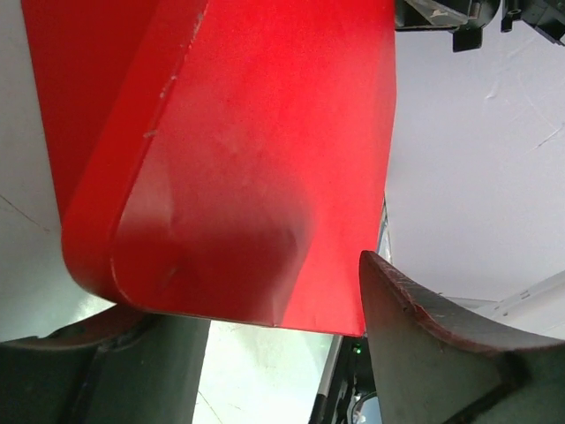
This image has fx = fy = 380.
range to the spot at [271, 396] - 27 centimetres.
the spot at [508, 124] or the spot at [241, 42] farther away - The spot at [508, 124].
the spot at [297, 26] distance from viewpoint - 13 centimetres.
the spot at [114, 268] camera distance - 7 centimetres.
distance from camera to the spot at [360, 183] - 22 centimetres.
